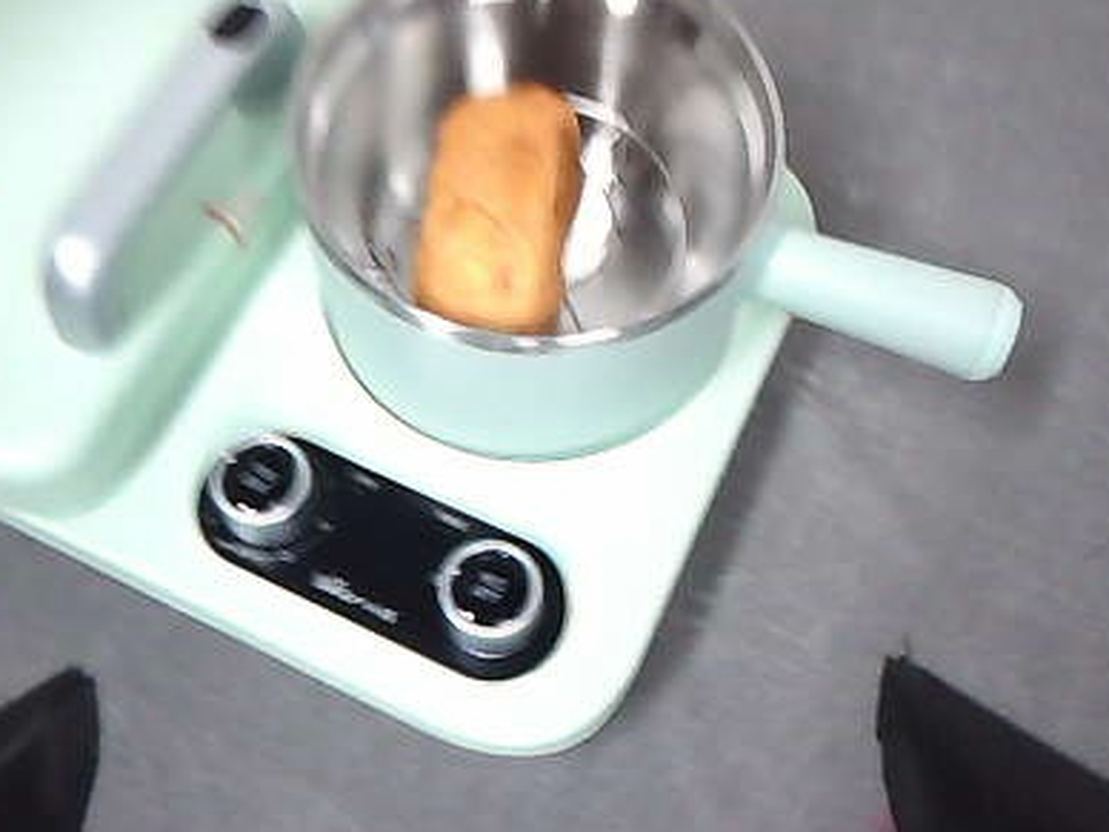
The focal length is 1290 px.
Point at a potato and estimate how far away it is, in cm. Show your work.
Location: (498, 210)
Opposite edges: (426, 194), (573, 216)
Apparent span = √((573 - 426)² + (216 - 194)²) = 149 px
Actual span ≈ 4.7 cm
Depth = focal length × actual span / apparent span = 1290 × 4.7 / 149 = 40.7 cm
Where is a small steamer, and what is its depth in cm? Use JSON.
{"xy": [538, 387], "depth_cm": 39.7}
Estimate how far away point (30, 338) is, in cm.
43.3
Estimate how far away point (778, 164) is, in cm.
39.7
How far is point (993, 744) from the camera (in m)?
0.103
